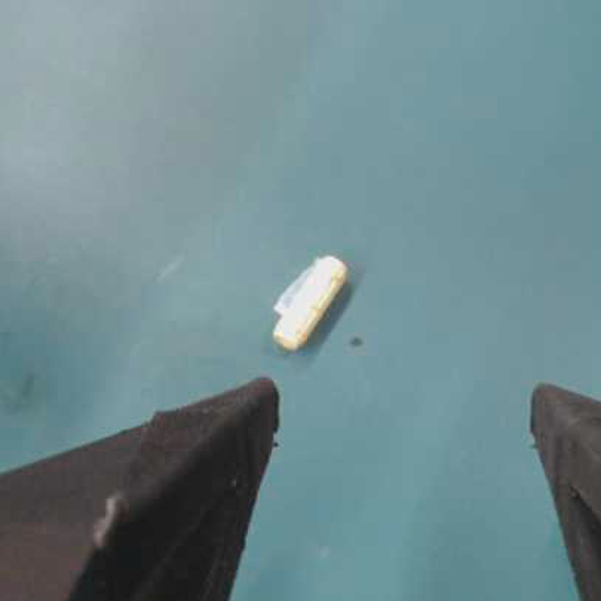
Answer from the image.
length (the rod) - 1.1 inches
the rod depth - 9.4 inches
